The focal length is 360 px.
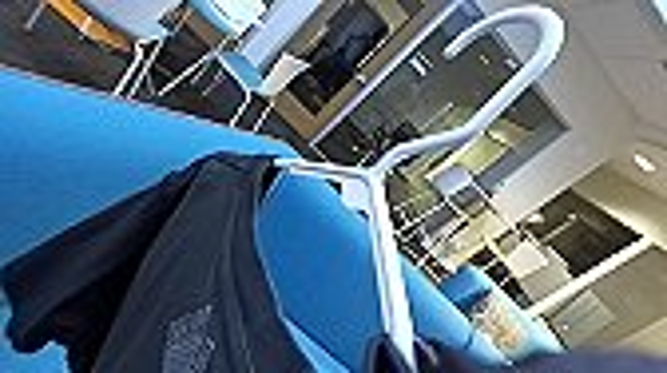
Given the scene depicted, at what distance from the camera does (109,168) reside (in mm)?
494

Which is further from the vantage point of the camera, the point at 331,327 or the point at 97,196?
the point at 331,327

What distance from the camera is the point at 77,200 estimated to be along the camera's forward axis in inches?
19.11

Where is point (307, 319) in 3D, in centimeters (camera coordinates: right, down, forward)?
(-5.6, 32.9, 94.9)

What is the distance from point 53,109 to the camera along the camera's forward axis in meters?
0.42

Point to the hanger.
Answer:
[383, 232]

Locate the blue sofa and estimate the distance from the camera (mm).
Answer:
(89, 148), 459 mm

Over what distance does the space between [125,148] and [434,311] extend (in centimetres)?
81.6

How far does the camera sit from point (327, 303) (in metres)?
0.93

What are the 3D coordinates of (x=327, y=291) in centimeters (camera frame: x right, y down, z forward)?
(-0.3, 24.8, 92.5)

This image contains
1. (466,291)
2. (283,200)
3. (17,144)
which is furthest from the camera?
(466,291)

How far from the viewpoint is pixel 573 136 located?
312.9 cm

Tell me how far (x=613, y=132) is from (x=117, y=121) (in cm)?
381.1

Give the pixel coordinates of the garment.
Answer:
(172, 291)

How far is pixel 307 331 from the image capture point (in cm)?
95.9

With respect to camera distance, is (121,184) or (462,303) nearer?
(121,184)

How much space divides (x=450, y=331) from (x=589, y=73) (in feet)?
10.16

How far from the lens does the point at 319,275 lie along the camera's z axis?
916 millimetres

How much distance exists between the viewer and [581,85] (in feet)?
9.90

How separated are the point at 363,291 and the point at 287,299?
0.655ft
